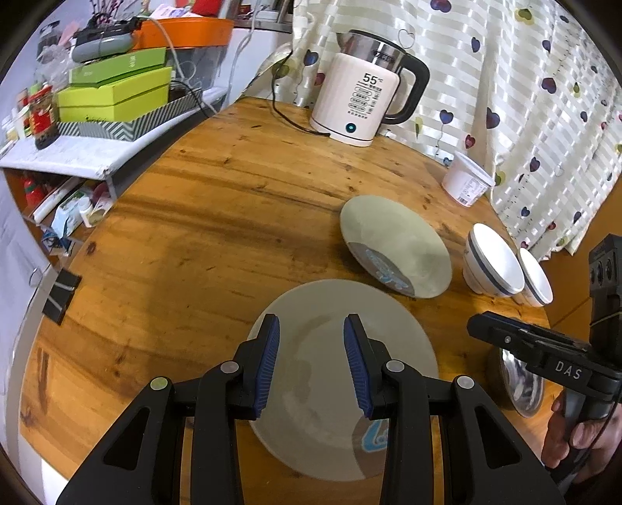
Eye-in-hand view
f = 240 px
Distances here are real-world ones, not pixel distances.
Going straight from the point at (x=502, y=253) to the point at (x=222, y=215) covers 38 centimetres.
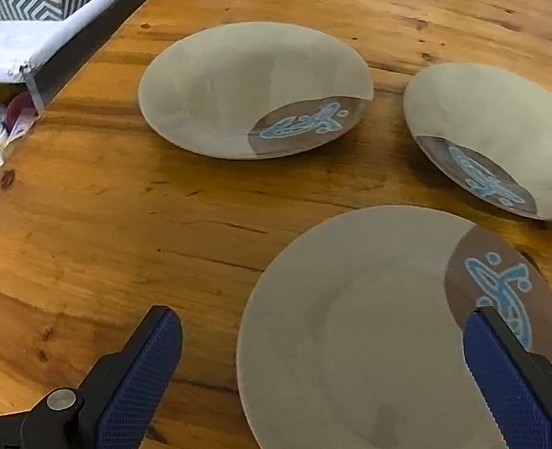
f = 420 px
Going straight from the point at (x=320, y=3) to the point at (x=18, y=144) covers 30 centimetres.
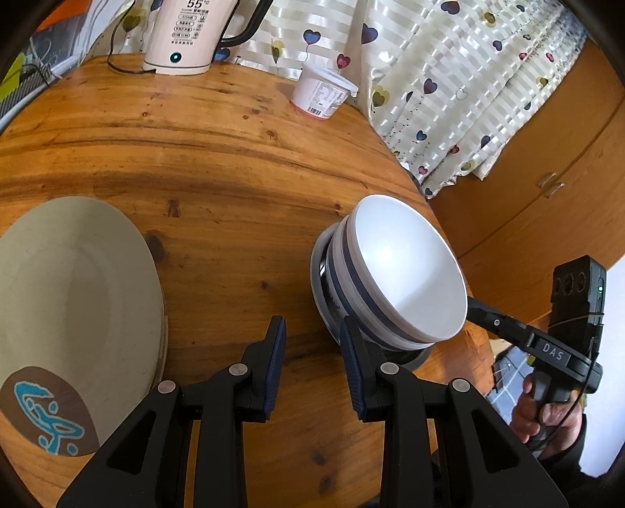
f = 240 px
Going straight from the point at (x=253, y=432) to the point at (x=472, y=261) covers 106 centimetres.
